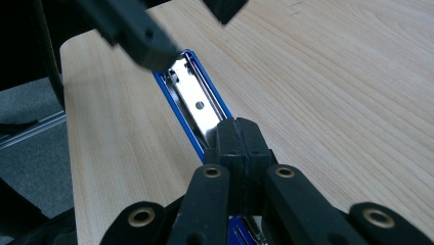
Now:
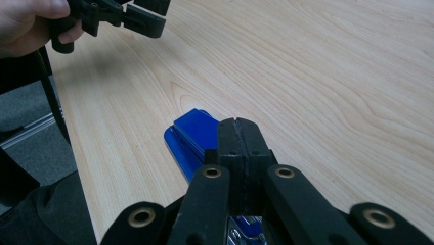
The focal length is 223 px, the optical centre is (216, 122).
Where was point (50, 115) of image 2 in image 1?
[64, 112]
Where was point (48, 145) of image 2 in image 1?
[60, 143]
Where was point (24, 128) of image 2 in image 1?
[38, 122]
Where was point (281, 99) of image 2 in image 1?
[408, 186]
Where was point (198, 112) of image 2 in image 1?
hidden
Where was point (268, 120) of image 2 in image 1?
hidden
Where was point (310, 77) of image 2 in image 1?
out of view
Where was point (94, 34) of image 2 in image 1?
moved
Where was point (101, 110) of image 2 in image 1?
[123, 162]
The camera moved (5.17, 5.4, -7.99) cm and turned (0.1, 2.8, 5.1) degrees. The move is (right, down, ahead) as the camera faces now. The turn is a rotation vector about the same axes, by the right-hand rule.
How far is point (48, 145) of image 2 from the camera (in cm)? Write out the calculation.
Match in image 1: (60, 143)
Lens distortion: small
Corrected for the turn = (60, 143) rotated by (-0.1, -2.8, -5.1) degrees = (46, 159)
Parallax in y = 159 − 145 = 14 px
Pixels from centre = 159 − 122 = 37 px
Depth = (focal length × move down − pixels from centre × move ahead) / parallax = (223 × 5.4 − 37 × (-7.99)) / 14 = (1204.2 − (-295.63)) / 14 = 1499.83 / 14 = 107.1 cm
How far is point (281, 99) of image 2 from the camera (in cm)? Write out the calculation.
Match in image 1: (408, 186)
Lens distortion: small
Corrected for the turn = (408, 186) rotated by (-0.1, -2.8, -5.1) degrees = (395, 168)
Parallax in x = 395 − 281 = 114 px
Pixels from centre = 395 − 216 = 179 px
Depth = (focal length × move right − pixels from centre × move ahead) / parallax = (223 × 5.17 − 179 × (-7.99)) / 114 = (1152.91 − (-1430.21)) / 114 = 2583.12 / 114 = 22.7 cm
